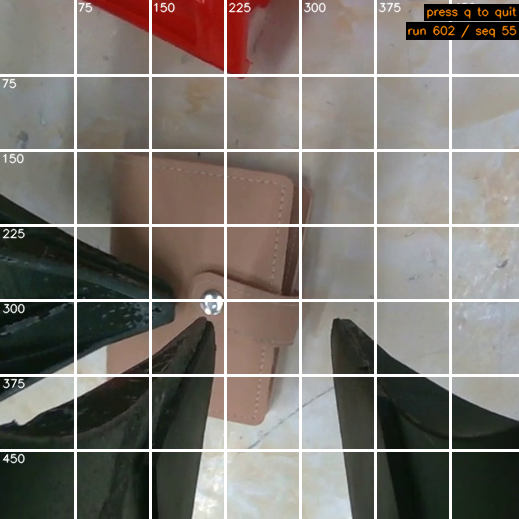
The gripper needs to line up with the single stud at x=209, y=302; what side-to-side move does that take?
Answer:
0.026m left, approximately.
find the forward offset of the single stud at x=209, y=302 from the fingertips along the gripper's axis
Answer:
0.024m forward.
